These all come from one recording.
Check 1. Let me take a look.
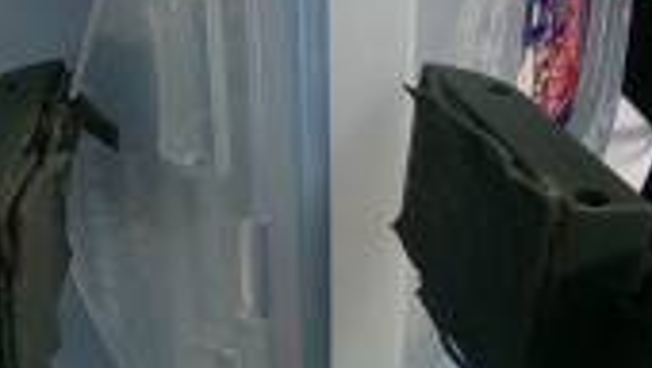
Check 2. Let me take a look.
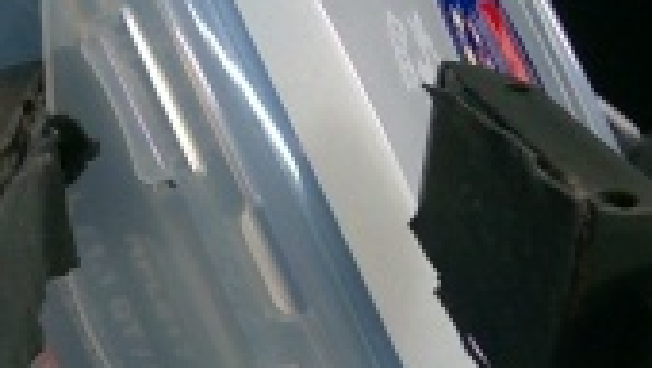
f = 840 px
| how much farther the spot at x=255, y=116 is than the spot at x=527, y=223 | 2.3 cm |
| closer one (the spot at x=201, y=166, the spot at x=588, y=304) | the spot at x=588, y=304 |
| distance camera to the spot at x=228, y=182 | 11.0 cm |
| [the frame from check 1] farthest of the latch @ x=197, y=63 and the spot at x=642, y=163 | the spot at x=642, y=163 |
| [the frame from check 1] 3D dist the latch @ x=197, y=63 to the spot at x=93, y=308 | 5.4 cm |
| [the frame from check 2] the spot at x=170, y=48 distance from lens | 11.0 cm |
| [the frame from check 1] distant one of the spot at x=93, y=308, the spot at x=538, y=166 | the spot at x=93, y=308 |
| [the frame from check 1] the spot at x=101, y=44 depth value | 10.5 cm |
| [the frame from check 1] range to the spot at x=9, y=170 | 7.8 cm |
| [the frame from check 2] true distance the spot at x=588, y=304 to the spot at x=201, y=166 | 5.0 cm |
